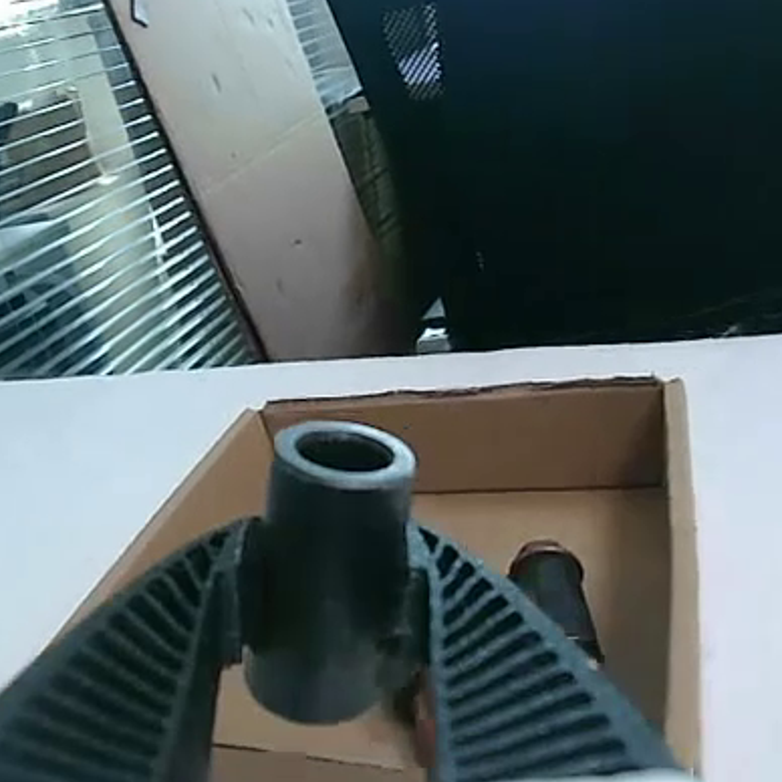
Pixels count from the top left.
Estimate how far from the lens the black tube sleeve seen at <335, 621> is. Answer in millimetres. about 121 mm
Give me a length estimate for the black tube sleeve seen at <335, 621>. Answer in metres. about 0.042 m
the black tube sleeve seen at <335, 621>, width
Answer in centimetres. about 2.0 cm
